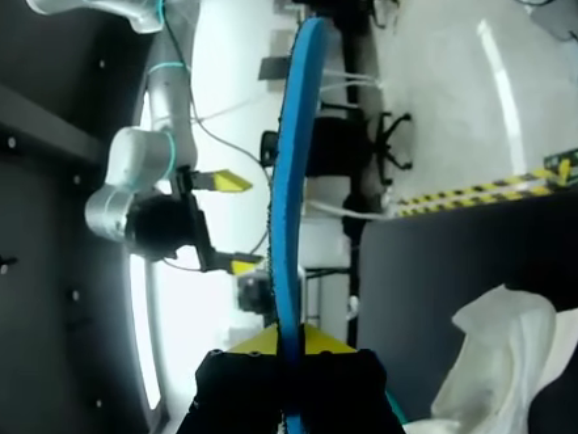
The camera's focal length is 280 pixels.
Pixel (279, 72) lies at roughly 107.3 inches from the camera.
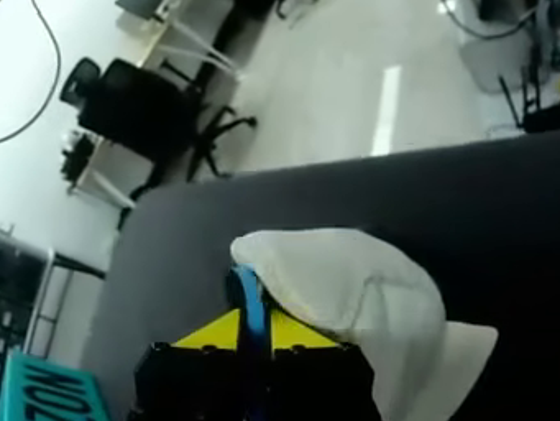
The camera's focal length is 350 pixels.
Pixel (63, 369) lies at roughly 18.4 inches from the camera.
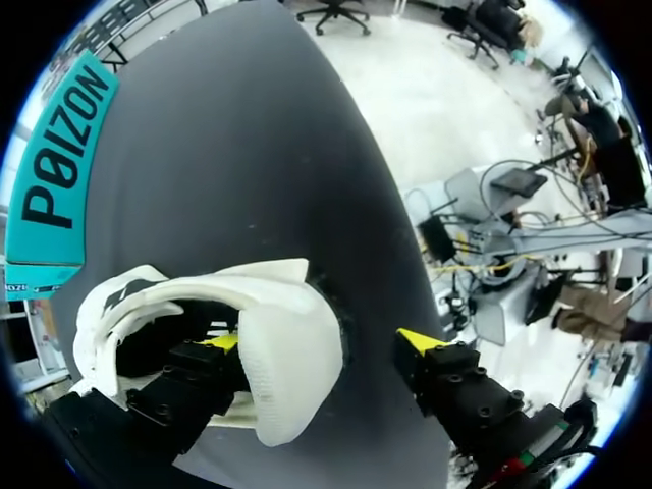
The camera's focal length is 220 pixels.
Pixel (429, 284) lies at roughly 6.8 inches from the camera.
